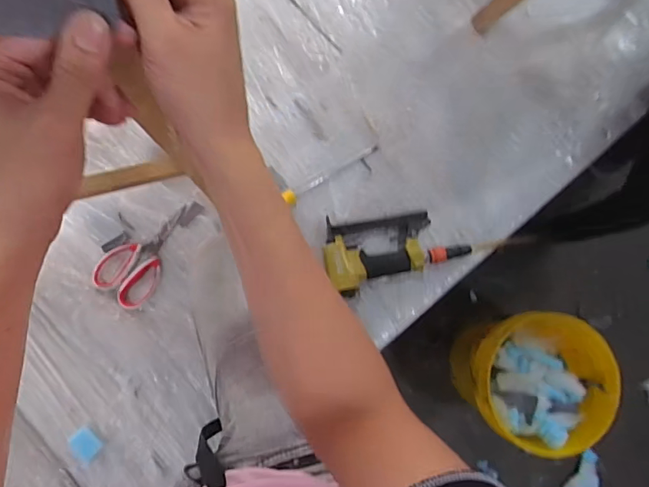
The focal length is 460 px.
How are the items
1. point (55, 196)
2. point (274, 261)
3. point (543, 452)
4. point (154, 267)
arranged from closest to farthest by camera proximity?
point (55, 196), point (274, 261), point (154, 267), point (543, 452)

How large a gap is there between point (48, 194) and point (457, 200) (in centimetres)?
70.9

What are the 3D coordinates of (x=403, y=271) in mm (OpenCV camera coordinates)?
(136, 48, 792)

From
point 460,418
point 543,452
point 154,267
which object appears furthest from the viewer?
point 460,418

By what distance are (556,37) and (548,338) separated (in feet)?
2.198

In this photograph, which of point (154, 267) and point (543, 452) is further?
point (543, 452)

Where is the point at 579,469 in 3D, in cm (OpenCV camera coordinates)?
(78.2, 69.1, 137.8)

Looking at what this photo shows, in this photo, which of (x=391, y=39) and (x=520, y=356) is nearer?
(x=391, y=39)

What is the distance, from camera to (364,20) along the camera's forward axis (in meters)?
0.869

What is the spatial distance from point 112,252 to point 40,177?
58.0 cm

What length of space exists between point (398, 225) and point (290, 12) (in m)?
0.437

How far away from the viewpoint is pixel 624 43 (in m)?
0.991

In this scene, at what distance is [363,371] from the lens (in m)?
0.344

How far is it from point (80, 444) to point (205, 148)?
66.3 cm

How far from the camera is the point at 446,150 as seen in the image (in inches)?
33.35

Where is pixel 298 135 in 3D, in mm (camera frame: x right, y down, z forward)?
(-46, -191, 836)

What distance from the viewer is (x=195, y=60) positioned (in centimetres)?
25.9

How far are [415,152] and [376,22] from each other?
255 millimetres

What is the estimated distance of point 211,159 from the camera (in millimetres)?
287

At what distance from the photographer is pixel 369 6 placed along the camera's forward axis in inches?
34.41

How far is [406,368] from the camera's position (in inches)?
55.66

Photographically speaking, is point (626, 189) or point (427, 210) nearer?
point (427, 210)

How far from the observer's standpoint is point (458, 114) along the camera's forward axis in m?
0.853
